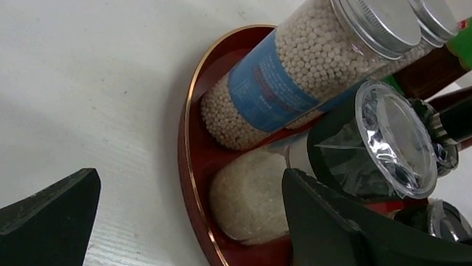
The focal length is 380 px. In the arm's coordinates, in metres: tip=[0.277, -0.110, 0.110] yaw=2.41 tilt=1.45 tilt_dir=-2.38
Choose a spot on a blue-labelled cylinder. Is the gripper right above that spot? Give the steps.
Blue-labelled cylinder: pixel (286, 72)
Going straight down, the gripper lands at: (97, 236)
Offset right in the image ≈ 0.067 m
Offset up in the image ≈ 0.087 m
Image right, in the arm's axes = (cos(yaw), sin(yaw)) = (cos(2.41), sin(2.41)) = (-0.744, 0.668)
Image up, in the arm's axes = (-sin(yaw), cos(yaw)) = (-0.668, -0.744)
Move = offset right × image right + offset up × image up = 0.067 × (-0.744, 0.668) + 0.087 × (-0.668, -0.744) = (-0.108, -0.020) m
New position = tip + move = (0.277, -0.110) + (-0.108, -0.020) = (0.169, -0.130) m
Length of the move = √((-0.108)² + (-0.020)²) = 0.110 m
Lined up (within 0.02 m)? 0.110 ≥ 0.02, so no
